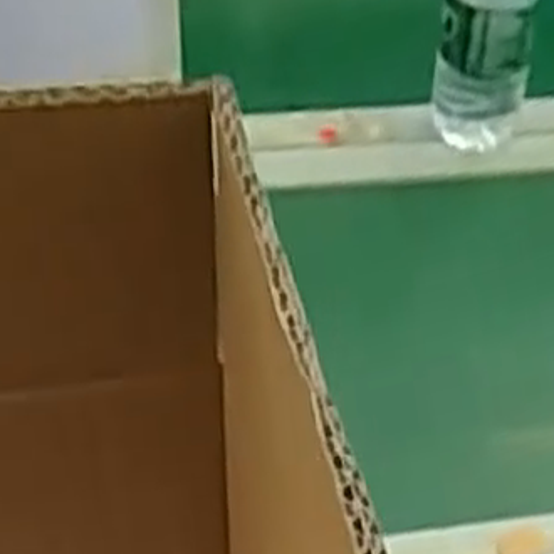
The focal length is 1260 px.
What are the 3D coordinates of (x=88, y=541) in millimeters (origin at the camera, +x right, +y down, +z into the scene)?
(-71, 99, 478)

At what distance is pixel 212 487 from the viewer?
470 millimetres

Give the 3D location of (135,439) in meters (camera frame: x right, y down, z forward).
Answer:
(-0.048, 0.055, 0.434)

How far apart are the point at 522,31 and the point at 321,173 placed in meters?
0.18

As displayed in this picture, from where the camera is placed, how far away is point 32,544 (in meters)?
0.47

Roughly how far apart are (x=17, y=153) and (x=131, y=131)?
29 millimetres

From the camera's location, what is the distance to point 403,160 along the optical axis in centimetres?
93.9

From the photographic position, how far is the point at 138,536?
0.48 meters

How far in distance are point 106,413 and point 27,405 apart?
2.6 centimetres

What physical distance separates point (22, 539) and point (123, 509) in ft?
0.12

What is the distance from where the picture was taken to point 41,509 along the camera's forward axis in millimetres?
455

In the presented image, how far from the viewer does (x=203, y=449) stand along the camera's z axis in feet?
1.47

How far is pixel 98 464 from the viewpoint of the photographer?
0.44 m

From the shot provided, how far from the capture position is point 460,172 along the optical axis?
3.065ft

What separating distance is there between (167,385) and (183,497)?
75 millimetres

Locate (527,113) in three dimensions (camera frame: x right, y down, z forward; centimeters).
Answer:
(18.9, -12.3, 95.1)

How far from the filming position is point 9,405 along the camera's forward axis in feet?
1.33
